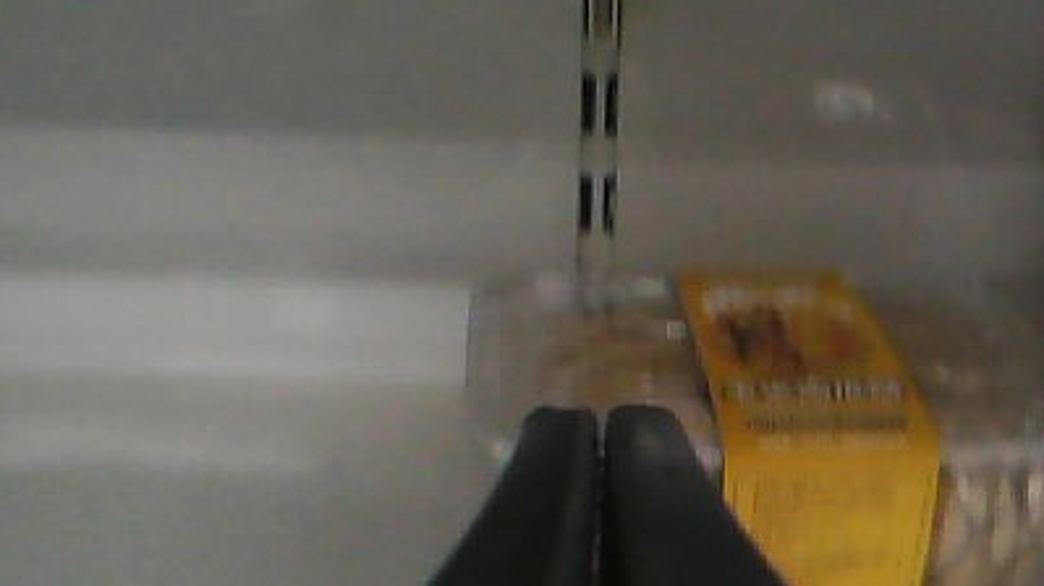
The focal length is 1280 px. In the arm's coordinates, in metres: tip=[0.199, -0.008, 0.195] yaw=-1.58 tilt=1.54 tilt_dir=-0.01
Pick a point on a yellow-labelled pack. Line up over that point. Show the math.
Yellow-labelled pack: at (815, 453)
Spot straight below the gripper: below the image
Offset right in the image ≈ 0.078 m
Offset up in the image ≈ 0.256 m
Image right, in the arm's axes = (cos(yaw), sin(yaw)) = (cos(-1.58), sin(-1.58)) = (-0.009, -1.000)
Image up, in the arm's axes = (-sin(yaw), cos(yaw)) = (1.000, -0.009)
Move = offset right × image right + offset up × image up = 0.078 × (-0.009, -1.000) + 0.256 × (1.000, -0.009) = (0.255, -0.080) m
New position = tip + move = (0.199, -0.008) + (0.255, -0.080) = (0.454, -0.088) m
Distance to move = √(0.255² + (-0.080)²) = 0.267 m
Lined up already (within 0.02 m)? 0.267 ≥ 0.02, so no
